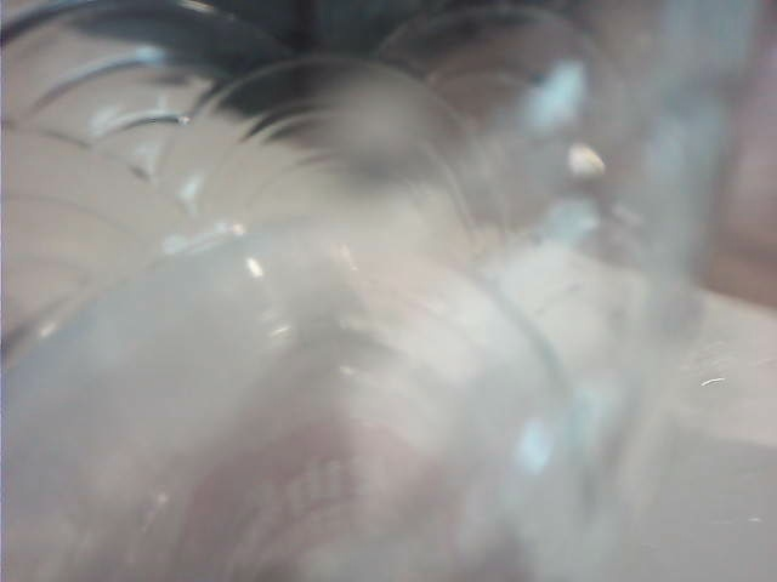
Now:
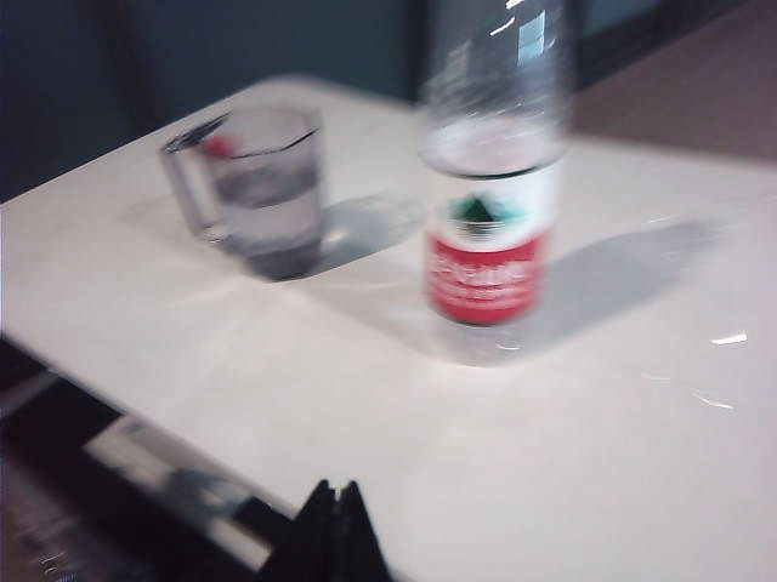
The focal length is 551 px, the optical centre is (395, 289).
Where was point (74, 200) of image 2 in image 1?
out of view
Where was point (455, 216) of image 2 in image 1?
out of view
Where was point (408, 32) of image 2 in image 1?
out of view
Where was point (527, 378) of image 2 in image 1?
out of view
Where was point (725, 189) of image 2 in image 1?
[717, 361]
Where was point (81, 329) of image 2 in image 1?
out of view
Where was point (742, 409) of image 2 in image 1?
out of view
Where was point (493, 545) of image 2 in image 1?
out of view
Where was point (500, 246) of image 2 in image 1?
out of view
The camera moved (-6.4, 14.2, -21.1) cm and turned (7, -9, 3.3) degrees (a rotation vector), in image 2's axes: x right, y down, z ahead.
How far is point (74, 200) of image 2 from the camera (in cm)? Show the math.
Match in image 1: out of view, so can't triangulate
Depth by eye ≈ 52.3 cm
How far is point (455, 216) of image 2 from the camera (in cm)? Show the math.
Match in image 1: out of view, so can't triangulate
Depth by eye ≈ 26.2 cm
